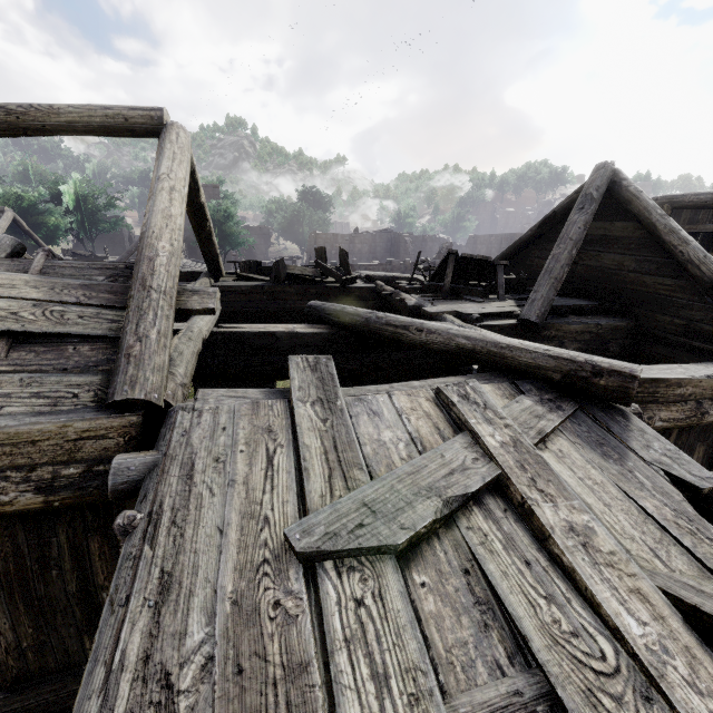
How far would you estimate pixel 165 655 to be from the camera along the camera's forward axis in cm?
171

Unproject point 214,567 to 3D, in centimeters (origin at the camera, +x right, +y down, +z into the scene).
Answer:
(-83, 123, 207)

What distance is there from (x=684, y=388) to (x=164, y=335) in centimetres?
667

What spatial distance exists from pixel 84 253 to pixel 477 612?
110 ft

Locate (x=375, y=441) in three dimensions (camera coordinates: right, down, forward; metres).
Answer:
(0.17, 0.73, 3.07)

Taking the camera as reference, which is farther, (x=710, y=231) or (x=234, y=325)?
(x=710, y=231)

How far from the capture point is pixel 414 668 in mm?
1716

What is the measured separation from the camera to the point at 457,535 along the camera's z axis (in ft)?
7.84

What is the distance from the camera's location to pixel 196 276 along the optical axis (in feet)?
36.0

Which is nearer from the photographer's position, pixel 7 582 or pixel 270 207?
pixel 7 582

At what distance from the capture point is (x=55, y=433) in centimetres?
295

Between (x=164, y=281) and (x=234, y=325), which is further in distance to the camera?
(x=234, y=325)

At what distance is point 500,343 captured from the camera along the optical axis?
4371 millimetres

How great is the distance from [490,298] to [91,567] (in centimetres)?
816

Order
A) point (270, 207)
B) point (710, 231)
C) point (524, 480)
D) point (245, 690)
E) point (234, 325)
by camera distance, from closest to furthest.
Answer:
1. point (245, 690)
2. point (524, 480)
3. point (234, 325)
4. point (710, 231)
5. point (270, 207)

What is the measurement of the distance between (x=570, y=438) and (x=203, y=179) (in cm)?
5582

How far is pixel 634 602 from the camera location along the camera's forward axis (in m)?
2.05

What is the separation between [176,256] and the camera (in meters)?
4.28

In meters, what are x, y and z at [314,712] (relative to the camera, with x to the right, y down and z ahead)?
(-0.18, 1.57, 1.58)

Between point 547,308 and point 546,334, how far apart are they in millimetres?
601

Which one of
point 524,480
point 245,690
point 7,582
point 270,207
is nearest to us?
point 245,690

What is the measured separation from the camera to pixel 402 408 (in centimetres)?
351

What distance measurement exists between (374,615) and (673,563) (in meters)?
2.06
